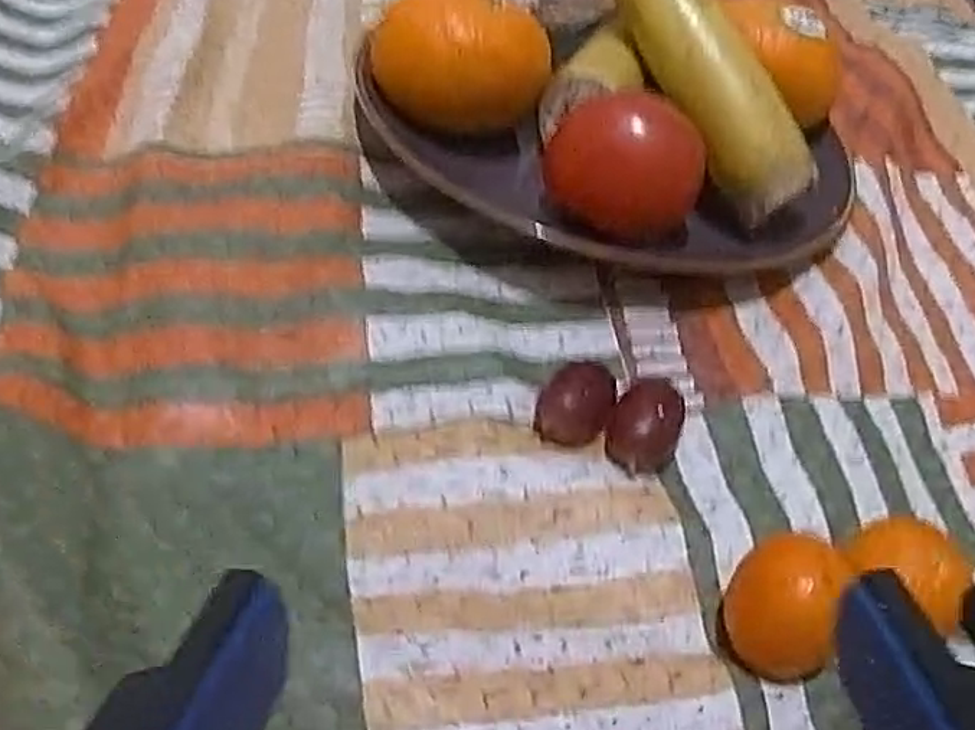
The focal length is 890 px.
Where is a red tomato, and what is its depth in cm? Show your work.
Location: (622, 166)
Edges: (563, 120), (692, 206)
Span in the image = √((692 - 563)² + (206 - 120)²) = 155 px
Physical span ≈ 4.8 cm
Distance from the camera = focal length × physical span / span in the image = 890 × 4.8 / 155 = 27.6 cm
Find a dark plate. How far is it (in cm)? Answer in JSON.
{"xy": [487, 173], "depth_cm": 29.0}
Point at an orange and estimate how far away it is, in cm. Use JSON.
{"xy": [463, 56], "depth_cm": 28.0}
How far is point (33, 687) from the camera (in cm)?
15.2
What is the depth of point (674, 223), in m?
0.28
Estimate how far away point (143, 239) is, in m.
0.26
